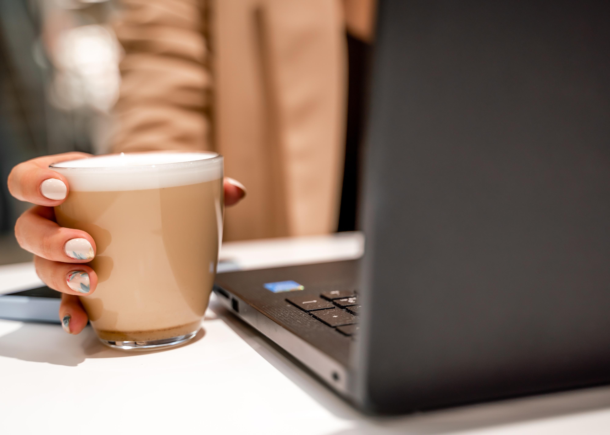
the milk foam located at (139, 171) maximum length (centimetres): 8
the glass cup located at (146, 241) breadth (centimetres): 8
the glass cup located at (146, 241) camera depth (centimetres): 32
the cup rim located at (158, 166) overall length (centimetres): 9
